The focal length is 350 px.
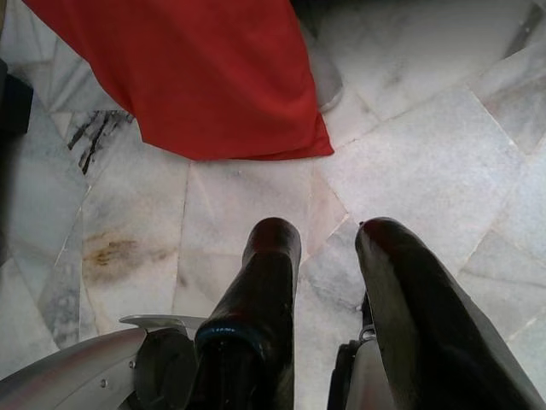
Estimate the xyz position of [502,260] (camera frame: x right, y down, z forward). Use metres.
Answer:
(0.374, 0.095, 0.557)

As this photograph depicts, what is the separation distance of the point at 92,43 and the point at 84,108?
0.477 meters

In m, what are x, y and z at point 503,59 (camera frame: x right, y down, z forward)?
(0.396, -0.244, 0.588)

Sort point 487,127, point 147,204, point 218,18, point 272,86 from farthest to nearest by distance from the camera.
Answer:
point 147,204, point 487,127, point 272,86, point 218,18

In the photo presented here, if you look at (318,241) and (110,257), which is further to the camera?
(110,257)

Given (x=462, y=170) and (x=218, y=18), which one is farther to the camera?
(x=462, y=170)

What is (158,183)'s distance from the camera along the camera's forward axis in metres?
0.765

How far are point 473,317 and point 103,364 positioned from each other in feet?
0.980

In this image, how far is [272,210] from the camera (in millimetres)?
675

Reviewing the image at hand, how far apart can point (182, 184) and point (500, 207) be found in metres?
0.601

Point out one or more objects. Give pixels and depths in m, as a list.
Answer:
- red pillow (205, 77): 0.454 m

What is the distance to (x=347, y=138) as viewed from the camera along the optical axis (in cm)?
64.6

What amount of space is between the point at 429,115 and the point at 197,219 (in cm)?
49.1

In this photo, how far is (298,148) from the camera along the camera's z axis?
0.621m

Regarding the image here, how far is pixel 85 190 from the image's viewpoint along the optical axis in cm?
82.5

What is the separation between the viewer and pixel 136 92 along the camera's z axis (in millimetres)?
535

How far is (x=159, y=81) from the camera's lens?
1.600 feet

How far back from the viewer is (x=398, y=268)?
0.073 m
